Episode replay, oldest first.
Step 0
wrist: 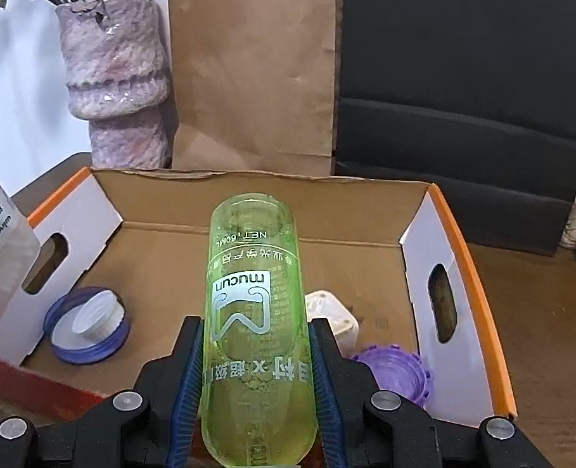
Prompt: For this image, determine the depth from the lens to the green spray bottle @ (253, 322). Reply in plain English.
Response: 10.1 cm from the camera.

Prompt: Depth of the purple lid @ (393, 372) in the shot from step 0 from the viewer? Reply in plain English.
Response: I'd estimate 21.6 cm.

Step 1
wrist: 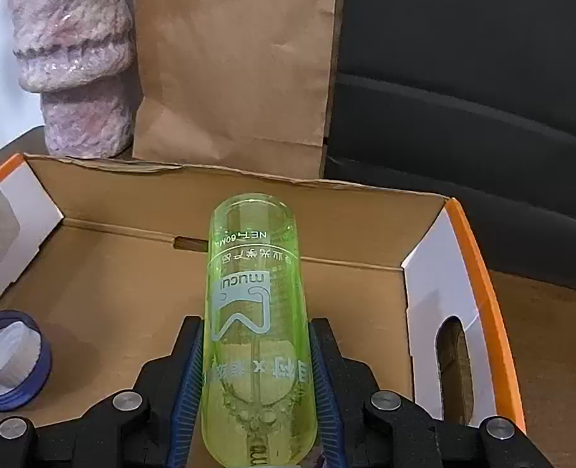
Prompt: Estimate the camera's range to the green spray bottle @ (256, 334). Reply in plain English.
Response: 9.8 cm.

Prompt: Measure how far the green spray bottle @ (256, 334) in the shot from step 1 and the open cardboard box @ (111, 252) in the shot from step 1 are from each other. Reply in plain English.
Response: Roughly 21.2 cm.

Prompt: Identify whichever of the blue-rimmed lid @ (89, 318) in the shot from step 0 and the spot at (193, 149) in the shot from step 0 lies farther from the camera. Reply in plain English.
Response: The spot at (193, 149) in the shot from step 0 lies farther out.

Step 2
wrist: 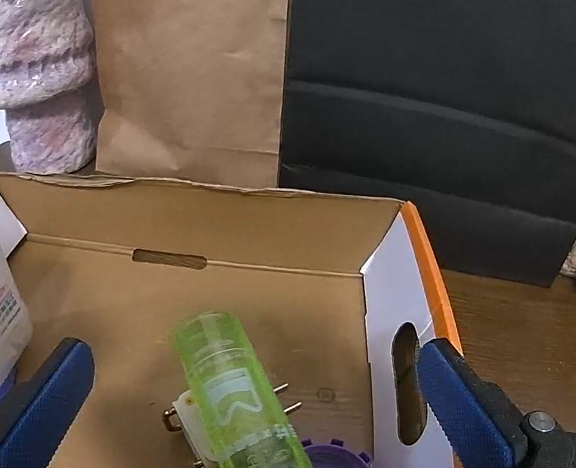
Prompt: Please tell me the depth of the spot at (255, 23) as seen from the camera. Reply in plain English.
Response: Somewhere near 26.5 cm.

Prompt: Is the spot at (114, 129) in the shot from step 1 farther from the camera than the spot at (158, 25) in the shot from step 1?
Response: yes

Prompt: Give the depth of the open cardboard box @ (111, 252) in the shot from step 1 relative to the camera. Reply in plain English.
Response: I'd say 27.0 cm.

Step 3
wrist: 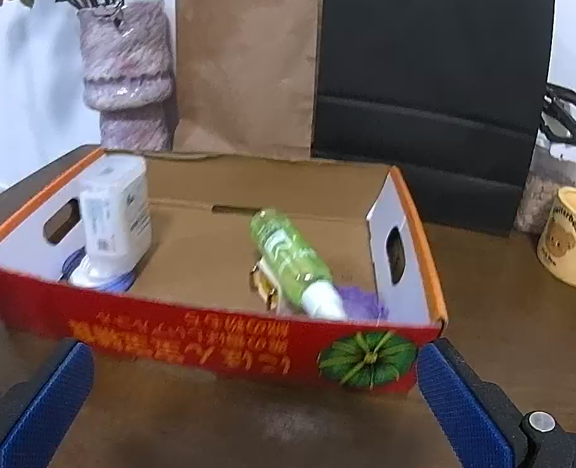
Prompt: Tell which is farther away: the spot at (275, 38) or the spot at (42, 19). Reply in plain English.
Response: The farther one is the spot at (42, 19).

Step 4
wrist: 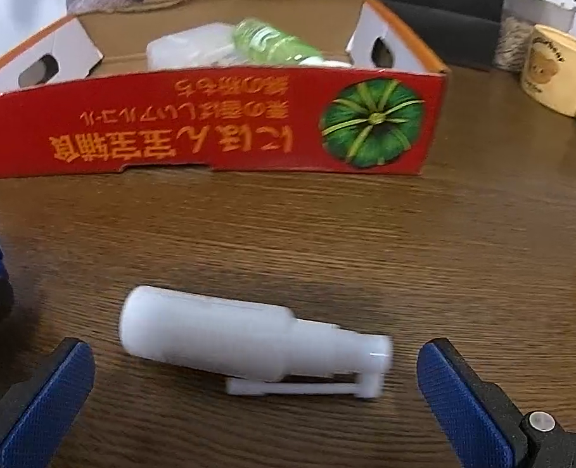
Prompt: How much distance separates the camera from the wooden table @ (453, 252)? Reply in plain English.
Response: The depth is 18.9 cm.

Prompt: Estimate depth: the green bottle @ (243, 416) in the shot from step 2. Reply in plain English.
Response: Looks like 12.9 cm.

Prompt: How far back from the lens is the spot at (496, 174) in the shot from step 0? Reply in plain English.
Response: About 32.3 cm.

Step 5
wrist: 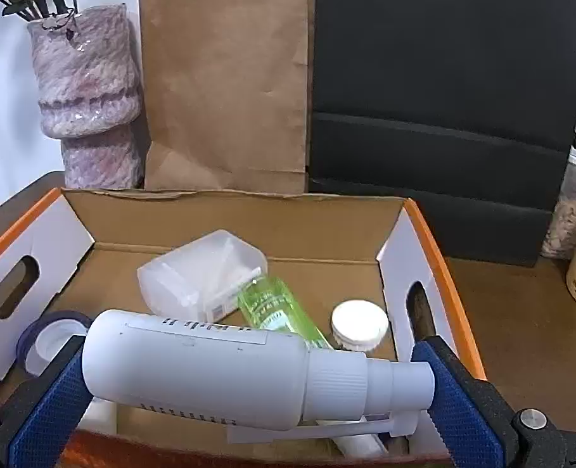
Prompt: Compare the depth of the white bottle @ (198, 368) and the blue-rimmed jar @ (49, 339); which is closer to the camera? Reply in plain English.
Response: The nearer one is the white bottle.

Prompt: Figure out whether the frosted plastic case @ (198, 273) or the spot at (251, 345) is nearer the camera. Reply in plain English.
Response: Pretty sure it's the spot at (251, 345).

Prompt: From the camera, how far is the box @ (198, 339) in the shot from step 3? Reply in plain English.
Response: 21.9 cm.

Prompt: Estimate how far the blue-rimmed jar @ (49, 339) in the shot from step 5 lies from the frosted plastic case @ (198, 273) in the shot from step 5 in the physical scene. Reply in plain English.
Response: ~12.1 cm

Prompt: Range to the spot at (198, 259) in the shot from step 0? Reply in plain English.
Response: 33.4 cm from the camera.

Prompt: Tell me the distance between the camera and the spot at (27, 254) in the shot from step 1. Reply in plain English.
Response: It's about 24.6 cm away.

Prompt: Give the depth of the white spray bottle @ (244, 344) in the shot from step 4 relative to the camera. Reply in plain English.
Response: It's 12.6 cm away.

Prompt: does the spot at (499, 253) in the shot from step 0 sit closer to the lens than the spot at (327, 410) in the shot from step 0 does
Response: no

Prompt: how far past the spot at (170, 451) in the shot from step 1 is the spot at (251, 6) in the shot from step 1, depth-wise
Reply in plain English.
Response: Depth difference is 20.3 cm.

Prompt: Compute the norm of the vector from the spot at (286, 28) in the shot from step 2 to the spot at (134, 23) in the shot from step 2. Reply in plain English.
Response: That's roughly 14.9 cm.

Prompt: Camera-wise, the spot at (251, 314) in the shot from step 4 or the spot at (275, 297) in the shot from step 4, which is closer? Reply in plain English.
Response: The spot at (251, 314) in the shot from step 4 is in front.

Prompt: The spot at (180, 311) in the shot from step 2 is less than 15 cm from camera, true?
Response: no

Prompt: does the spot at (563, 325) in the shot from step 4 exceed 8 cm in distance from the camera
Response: yes

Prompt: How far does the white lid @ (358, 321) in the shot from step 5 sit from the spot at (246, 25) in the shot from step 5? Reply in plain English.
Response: About 29.0 cm.

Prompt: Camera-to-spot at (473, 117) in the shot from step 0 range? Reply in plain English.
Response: Estimated at 30.5 cm.

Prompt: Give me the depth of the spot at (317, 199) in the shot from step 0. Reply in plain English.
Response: 33.3 cm, roughly.

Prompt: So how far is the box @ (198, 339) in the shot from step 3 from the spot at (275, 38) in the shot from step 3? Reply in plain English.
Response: Straight line: 35.7 cm.

